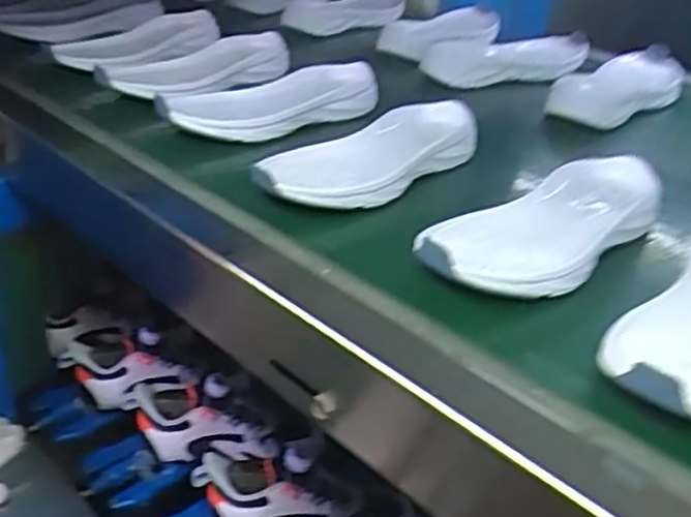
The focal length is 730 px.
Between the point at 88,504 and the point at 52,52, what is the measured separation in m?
0.501

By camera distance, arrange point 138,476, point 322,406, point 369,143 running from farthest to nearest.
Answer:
point 138,476 > point 369,143 > point 322,406

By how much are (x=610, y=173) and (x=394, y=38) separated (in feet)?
1.297

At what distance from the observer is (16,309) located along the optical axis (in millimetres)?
923

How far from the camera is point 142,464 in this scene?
845mm

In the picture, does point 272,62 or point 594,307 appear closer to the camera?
point 594,307

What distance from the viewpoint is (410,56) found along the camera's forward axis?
846 mm

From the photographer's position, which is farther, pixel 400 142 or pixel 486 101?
pixel 486 101

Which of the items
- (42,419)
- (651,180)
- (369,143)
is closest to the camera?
(651,180)

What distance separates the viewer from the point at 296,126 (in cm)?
68.2

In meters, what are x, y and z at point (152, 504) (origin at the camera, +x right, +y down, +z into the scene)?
(-0.219, 0.279, 0.825)

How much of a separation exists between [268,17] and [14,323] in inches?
21.07

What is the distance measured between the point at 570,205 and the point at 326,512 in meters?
0.404

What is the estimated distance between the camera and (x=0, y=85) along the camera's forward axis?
73.6 cm

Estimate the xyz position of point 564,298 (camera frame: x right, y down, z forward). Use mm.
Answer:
(141, 26, 468)

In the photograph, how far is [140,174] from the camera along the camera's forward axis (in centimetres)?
59.8

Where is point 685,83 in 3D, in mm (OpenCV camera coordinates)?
(379, -195, 810)

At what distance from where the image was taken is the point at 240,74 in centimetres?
75.9

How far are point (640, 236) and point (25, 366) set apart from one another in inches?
33.26

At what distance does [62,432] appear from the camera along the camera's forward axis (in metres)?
0.919

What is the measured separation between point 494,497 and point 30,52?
74.1 cm

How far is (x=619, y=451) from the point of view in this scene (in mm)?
368

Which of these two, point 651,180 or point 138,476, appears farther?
point 138,476
